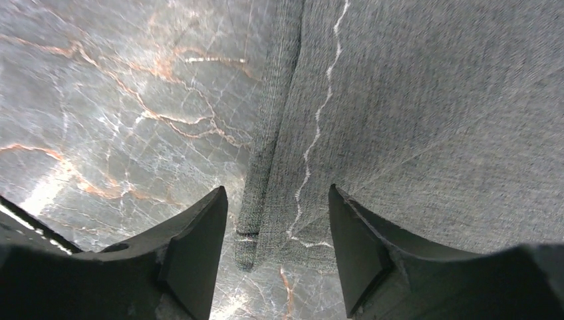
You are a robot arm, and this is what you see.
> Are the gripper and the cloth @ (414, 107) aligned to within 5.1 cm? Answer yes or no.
no
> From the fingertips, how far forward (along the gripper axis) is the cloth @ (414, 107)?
4.8 cm.
